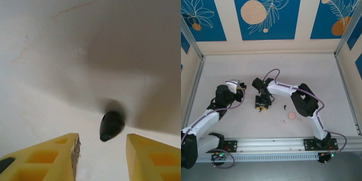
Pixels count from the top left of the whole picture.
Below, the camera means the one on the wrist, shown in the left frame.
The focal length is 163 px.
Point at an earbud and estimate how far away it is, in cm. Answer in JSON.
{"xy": [111, 125], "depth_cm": 8.7}
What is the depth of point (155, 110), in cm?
8.3
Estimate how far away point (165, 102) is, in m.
0.078
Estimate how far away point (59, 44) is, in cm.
7.6
